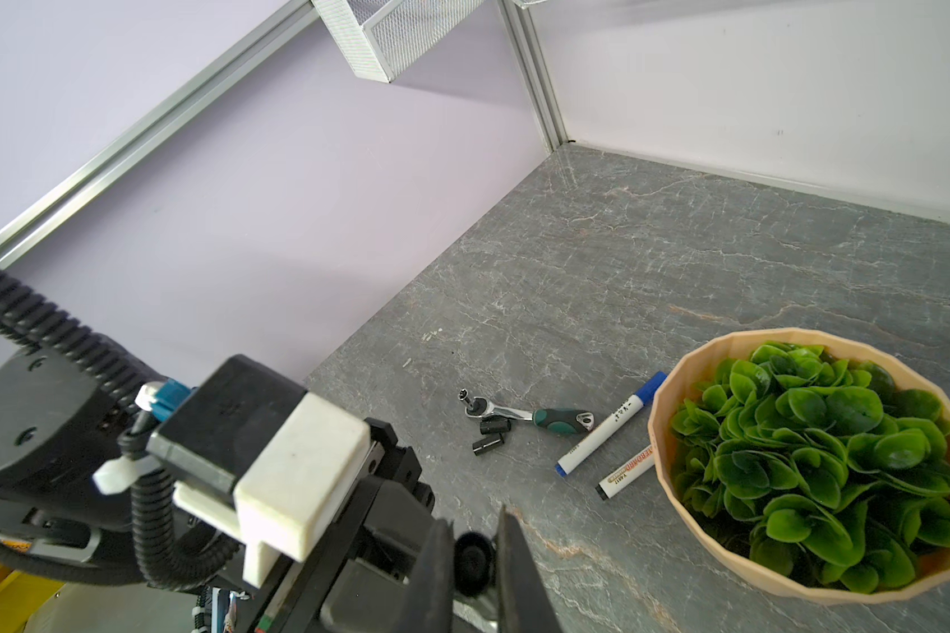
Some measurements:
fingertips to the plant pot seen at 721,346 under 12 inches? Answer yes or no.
yes
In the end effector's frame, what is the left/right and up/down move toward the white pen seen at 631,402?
To line the gripper up with the white pen seen at 631,402 in its own frame, it should move 6.2 inches to the right and 5.6 inches down.
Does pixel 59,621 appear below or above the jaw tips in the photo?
In the photo, pixel 59,621 is below the jaw tips.
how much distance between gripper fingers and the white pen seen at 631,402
That's about 12.4 inches.
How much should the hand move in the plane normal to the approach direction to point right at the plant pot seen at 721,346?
It's 6.7 inches to the right and 1.5 inches down.
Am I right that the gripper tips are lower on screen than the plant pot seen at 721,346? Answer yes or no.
Yes.
